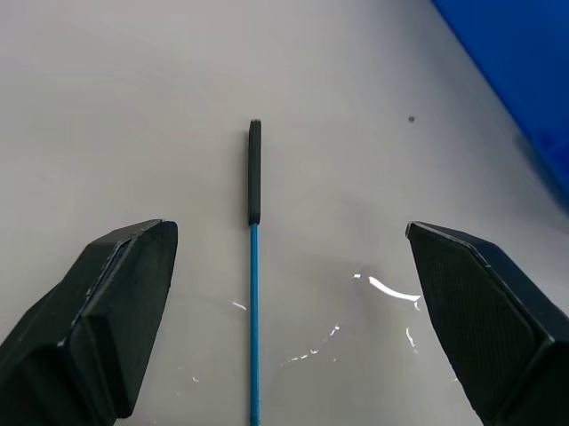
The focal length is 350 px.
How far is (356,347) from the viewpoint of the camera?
10.9 cm

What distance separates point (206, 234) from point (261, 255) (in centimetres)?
2.0

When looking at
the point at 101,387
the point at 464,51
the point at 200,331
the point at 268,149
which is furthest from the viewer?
the point at 464,51

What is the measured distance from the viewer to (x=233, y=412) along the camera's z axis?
0.095m

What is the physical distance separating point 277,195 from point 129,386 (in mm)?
78

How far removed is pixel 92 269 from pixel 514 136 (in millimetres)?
189

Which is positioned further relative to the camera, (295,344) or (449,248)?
(295,344)

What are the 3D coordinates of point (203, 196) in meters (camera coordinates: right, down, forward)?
(-0.028, -0.007, 0.123)

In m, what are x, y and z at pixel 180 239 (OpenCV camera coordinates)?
(-0.034, 0.008, 0.115)

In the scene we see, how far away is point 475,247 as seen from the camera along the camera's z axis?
7.2 centimetres

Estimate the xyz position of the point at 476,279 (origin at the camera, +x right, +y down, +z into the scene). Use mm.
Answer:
(38, 13, 68)

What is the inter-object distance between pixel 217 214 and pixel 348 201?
4.8 cm

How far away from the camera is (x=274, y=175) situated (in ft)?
0.426

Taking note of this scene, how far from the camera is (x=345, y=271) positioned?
0.119 metres

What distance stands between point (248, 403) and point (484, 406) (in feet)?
0.196

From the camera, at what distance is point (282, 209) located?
125 mm

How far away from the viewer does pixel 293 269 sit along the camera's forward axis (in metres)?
0.117

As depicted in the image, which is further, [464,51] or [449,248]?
[464,51]

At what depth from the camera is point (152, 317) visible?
78mm

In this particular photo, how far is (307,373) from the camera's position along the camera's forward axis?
0.103 m

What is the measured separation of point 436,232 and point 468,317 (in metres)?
0.023

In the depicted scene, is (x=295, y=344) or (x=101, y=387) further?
(x=295, y=344)

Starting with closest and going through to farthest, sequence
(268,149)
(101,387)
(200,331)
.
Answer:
1. (101,387)
2. (200,331)
3. (268,149)
